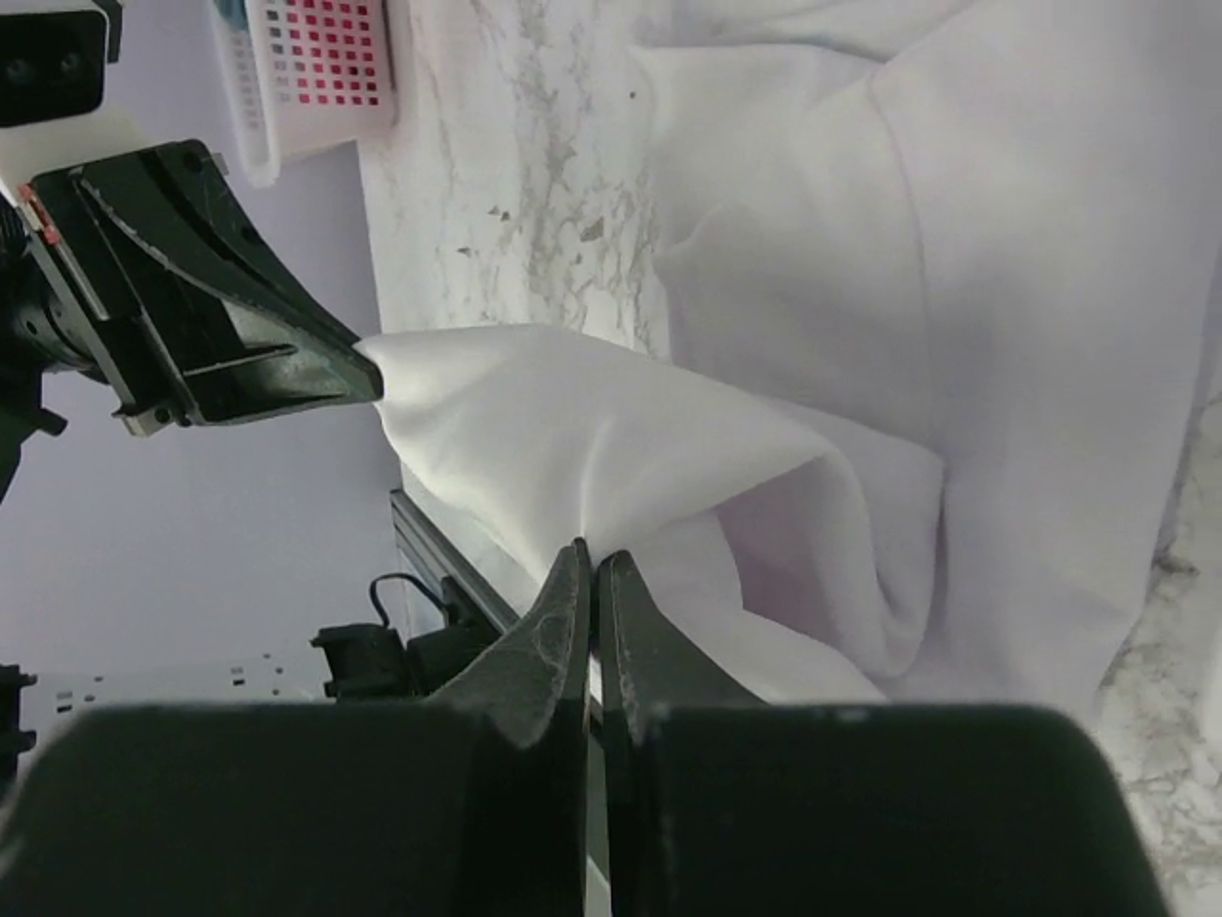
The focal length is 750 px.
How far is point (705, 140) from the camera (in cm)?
28.8
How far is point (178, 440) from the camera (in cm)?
78.8
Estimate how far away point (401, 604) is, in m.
0.96
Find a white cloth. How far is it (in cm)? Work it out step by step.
Location: (940, 211)
Edges: (371, 356), (1201, 356)
Apparent size = 1201 - 371 = 830 px
Real size ≈ 23.9 cm
Distance = focal length × real size / apparent size = 750 × 23.9 / 830 = 21.6 cm
